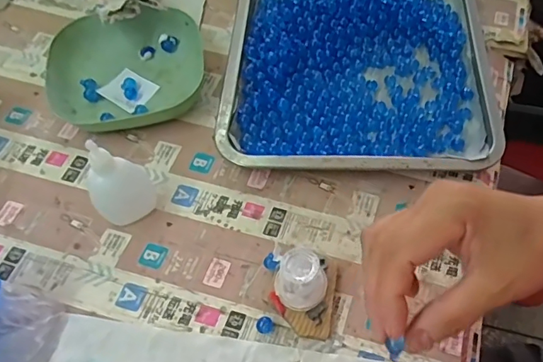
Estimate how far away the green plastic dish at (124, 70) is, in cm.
46.9
